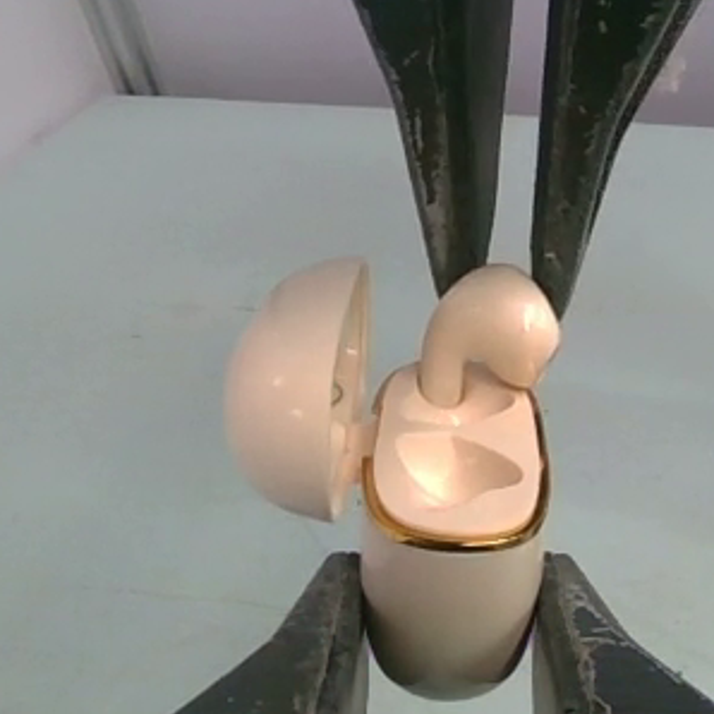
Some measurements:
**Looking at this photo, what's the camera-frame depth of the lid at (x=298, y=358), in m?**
approximately 0.113 metres

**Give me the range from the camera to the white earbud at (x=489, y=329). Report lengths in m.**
approximately 0.138 metres

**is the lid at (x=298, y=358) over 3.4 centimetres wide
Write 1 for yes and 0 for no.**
0

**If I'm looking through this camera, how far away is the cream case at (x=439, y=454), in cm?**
approximately 12.8 centimetres

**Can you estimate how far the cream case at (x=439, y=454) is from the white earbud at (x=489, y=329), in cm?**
approximately 2.0 centimetres

